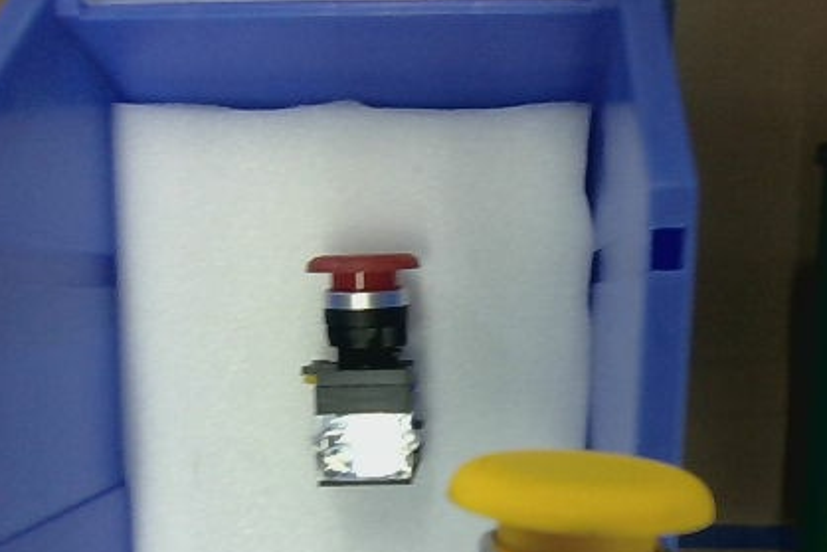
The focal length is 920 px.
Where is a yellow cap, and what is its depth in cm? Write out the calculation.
Pixel: (576, 511)
Endpoints: (485, 514), (713, 514)
Size in the image = 713 − 485 = 228 px
Real size ≈ 3.4 cm
Distance = focal length × real size ÷ size in the image = 920 × 3.4 ÷ 228 = 13.7 cm
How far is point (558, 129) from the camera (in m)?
0.30
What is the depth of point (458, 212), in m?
0.31
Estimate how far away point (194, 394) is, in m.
0.32
